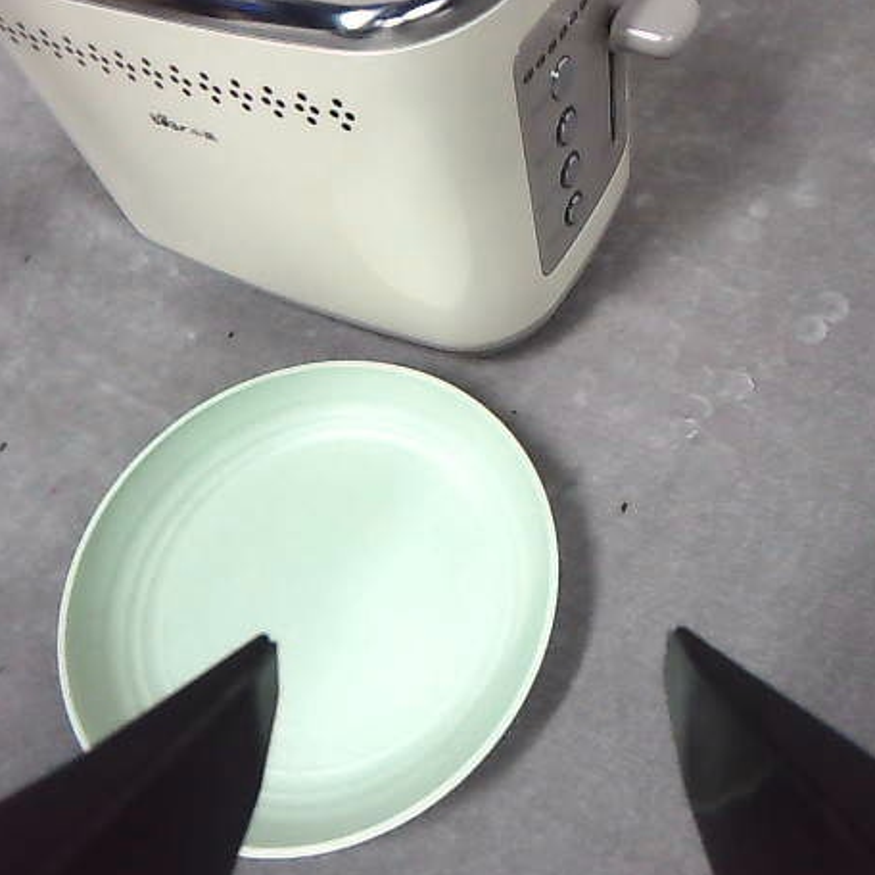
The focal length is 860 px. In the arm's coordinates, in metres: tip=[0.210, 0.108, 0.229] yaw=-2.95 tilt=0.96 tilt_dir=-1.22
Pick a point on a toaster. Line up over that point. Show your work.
Toaster: pixel (402, 162)
Where the gripper would land: (597, 869)
Gap right in the picture ≈ -0.041 m
Gap up in the picture ≈ 0.200 m
Picture right, in the arm's axes = (cos(yaw), sin(yaw)) = (cos(-2.95), sin(-2.95)) = (-0.982, -0.190)
Picture up, in the arm's axes = (-sin(yaw), cos(yaw)) = (0.190, -0.982)
Move = gap right · picture right + gap up · picture up = -0.041 · (-0.982, -0.190) + 0.200 · (0.190, -0.982) = (0.078, -0.189) m
Goal = tip + move = (0.210, 0.108) + (0.078, -0.189) = (0.288, -0.081) m
Distance to move = √(0.078² + (-0.189)²) = 0.204 m
Lined up to begin with (within 0.02 m)? 0.204 ≥ 0.02, so no
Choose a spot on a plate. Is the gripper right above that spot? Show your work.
Plate: pixel (346, 511)
Where the gripper would land: (597, 869)
Gap right in the picture ≈ -0.097 m
Gap up in the picture ≈ 0.140 m
Picture right, in the arm's axes = (cos(yaw), sin(yaw)) = (cos(-2.95), sin(-2.95)) = (-0.982, -0.190)
Picture up, in the arm's axes = (-sin(yaw), cos(yaw)) = (0.190, -0.982)
Move = gap right · picture right + gap up · picture up = -0.097 · (-0.982, -0.190) + 0.140 · (0.190, -0.982) = (0.122, -0.119) m
Goal = tip + move = (0.210, 0.108) + (0.122, -0.119) = (0.332, -0.011) m
Distance to move = √(0.122² + (-0.119)²) = 0.170 m
Lined up (within 0.02 m)? 0.170 ≥ 0.02, so no
